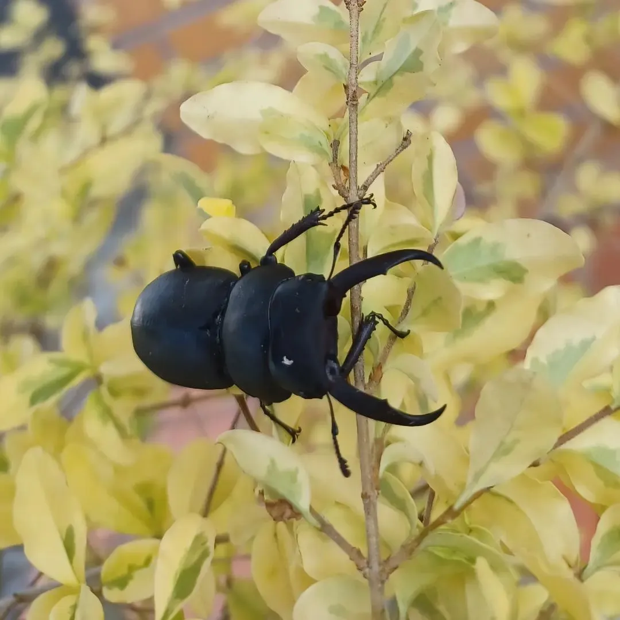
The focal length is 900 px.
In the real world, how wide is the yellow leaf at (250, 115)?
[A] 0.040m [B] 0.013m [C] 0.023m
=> B
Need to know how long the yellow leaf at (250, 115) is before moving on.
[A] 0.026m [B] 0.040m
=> A
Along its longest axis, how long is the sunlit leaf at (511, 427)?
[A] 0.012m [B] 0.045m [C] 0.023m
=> C
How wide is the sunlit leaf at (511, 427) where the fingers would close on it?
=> 0.013m
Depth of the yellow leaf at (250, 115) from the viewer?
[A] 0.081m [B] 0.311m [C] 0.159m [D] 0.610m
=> C
